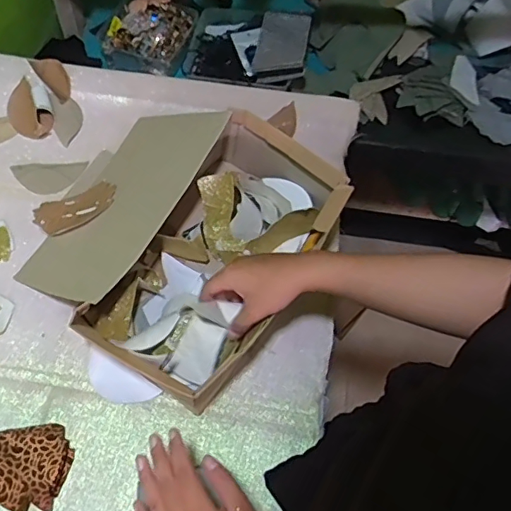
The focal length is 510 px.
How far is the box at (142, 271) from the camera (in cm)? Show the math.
Edges: (264, 119), (107, 354)
Real size ~ 35.8 cm
Apparent size = sqrt((264 - 107)**2 + (354 - 119)**2) = 283 px
Depth = focal length * real size / apparent size = 510 * 35.8 / 283 = 64.5 cm
